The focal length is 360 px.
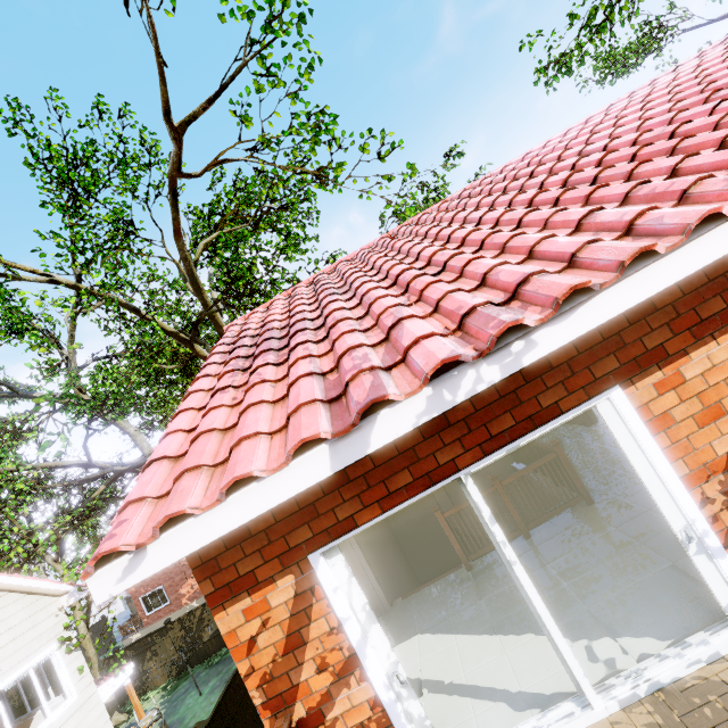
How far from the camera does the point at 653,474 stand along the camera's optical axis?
2.97 m

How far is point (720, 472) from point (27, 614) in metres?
13.6

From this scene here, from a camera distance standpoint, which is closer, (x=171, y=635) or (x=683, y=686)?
(x=683, y=686)

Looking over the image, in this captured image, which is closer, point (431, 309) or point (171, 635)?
point (431, 309)

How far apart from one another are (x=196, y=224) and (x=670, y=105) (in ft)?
44.5

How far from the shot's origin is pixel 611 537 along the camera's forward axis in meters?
4.70

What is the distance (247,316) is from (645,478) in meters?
7.17

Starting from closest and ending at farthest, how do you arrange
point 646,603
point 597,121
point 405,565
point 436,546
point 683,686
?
1. point 683,686
2. point 646,603
3. point 597,121
4. point 405,565
5. point 436,546

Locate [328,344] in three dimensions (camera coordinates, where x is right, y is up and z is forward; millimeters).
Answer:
(-408, 227, 4145)

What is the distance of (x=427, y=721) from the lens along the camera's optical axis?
10.0ft

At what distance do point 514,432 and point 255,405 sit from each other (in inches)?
93.4

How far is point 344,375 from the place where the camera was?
10.2 feet

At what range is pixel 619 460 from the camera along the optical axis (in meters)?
6.46

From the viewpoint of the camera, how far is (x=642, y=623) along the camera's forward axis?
339 centimetres

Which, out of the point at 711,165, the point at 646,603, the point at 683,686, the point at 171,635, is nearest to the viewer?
the point at 683,686

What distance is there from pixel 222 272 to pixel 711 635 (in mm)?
10847

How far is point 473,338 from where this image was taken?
8.95 ft

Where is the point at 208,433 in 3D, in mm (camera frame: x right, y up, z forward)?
(-1493, -673, 3500)

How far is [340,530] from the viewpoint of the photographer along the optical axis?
10.4 ft

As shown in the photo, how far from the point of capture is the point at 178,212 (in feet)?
33.6

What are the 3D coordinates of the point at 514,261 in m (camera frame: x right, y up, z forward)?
(1.46, 0.99, 3.52)

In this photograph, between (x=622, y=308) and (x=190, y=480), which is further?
(x=190, y=480)

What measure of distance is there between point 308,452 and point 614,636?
344 centimetres
